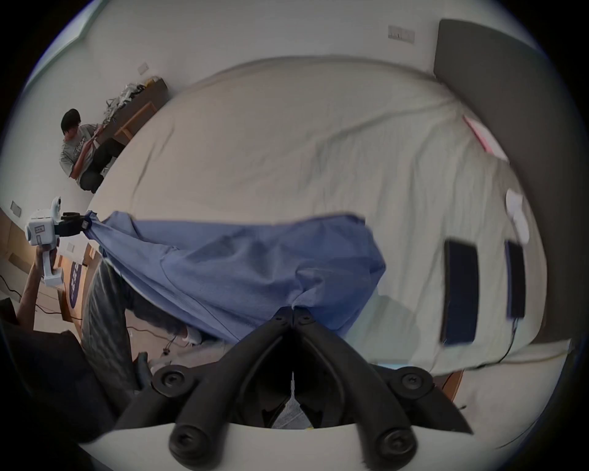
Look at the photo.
What's the z-distance of pixel (410, 143) from the camera? Round it.
~0.29 m.
0.5 m — is pixel (436, 222) closer than that to the camera?
Yes.
I need the actual distance from pixel (220, 141) to pixel (422, 342), not the on-screen one. Round it.
~0.58 m.
distance camera pixel (186, 104)
Round it.
~0.67 m.
Give me the range from the camera to pixel (220, 141). Round it.
~0.39 m.
Pick the nearer of pixel (422, 342) and pixel (429, 219).
Pixel (422, 342).
How far does the camera sit from pixel (202, 179)? Round it.
~0.34 m.
